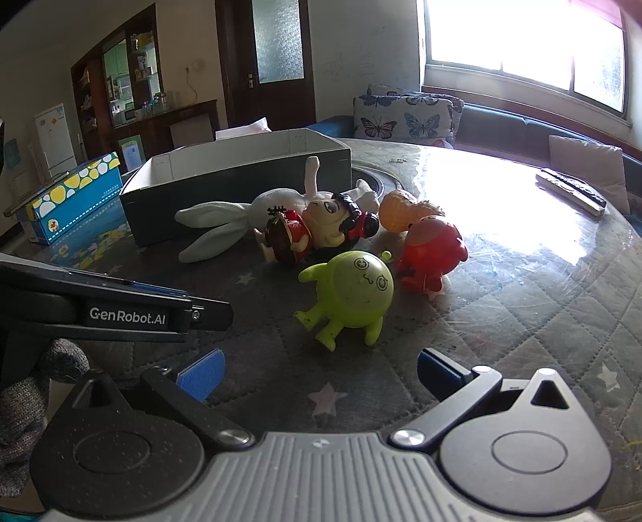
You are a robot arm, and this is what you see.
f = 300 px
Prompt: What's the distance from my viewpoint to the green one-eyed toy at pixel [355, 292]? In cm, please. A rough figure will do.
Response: 18 cm.

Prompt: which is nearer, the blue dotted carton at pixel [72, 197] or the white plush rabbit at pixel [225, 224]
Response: The white plush rabbit.

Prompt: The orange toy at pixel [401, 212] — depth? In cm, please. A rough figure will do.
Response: 28 cm.

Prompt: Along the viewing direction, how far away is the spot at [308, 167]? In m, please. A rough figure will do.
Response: 0.28 m.

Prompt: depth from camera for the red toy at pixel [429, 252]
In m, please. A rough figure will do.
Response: 0.21 m.

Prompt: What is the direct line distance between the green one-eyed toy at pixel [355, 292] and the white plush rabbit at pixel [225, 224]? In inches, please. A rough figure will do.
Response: 6 in.

